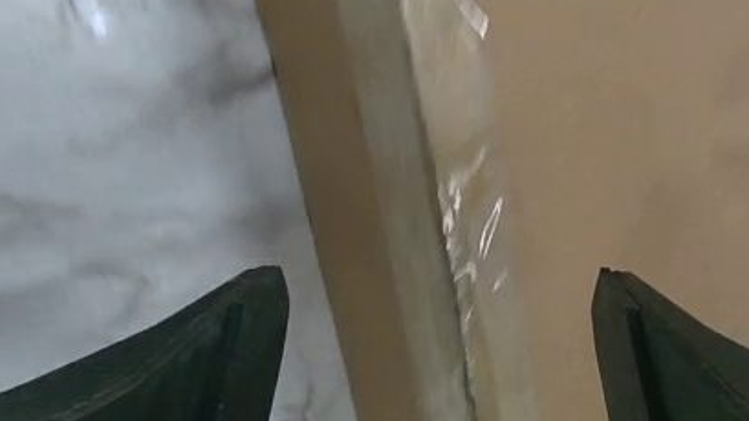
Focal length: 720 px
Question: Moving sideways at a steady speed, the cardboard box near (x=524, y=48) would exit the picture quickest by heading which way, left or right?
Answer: Right

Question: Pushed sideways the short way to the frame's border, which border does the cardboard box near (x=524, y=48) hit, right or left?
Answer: Right

